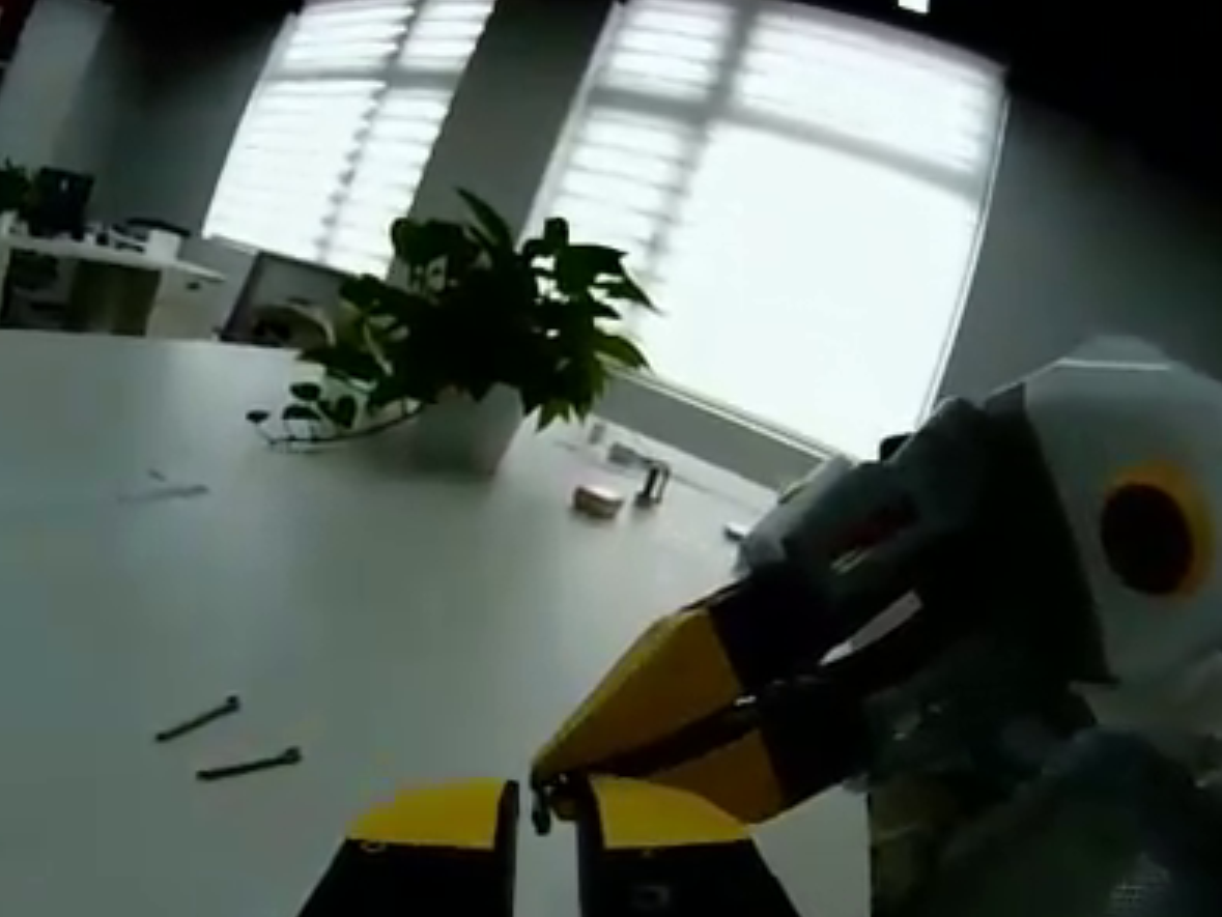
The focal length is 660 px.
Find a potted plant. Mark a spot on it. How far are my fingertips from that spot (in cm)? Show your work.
Where the fingertips would meet: pixel (556, 801), depth ~ 11.6 cm
Potted plant: pixel (483, 337), depth ~ 81.8 cm
Ahead = object depth - fingertip depth = 81.8 - 11.6 = 70.2 cm
Right of the fingertips ~ -7.2 cm
Down from the fingertips ~ -25.6 cm
Total distance = sqrt(ahead**2 + right**2 + down**2) = sqrt(70.2**2 + (-7.2)**2 + (-25.6)**2) = 75.1 cm
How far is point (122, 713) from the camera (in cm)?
24.6
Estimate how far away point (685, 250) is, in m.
2.446
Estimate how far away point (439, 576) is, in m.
0.526
